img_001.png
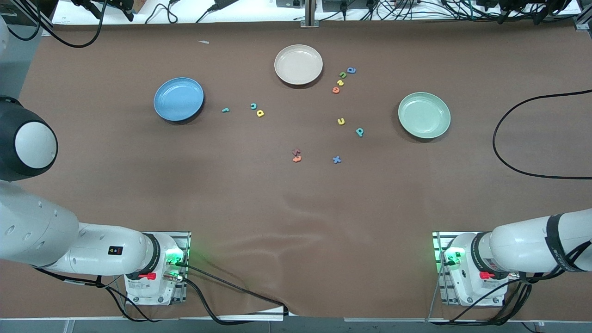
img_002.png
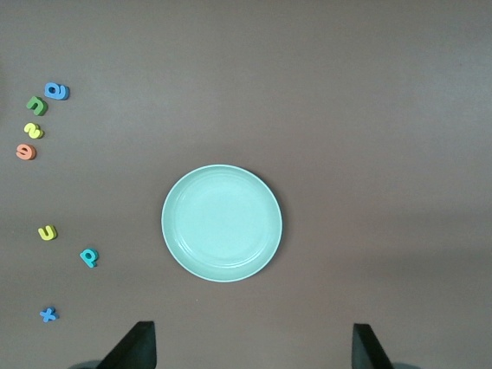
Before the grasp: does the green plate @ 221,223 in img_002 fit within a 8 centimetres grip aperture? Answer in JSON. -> {"value": false}
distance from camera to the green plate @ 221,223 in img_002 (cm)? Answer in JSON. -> {"value_cm": 56.7}
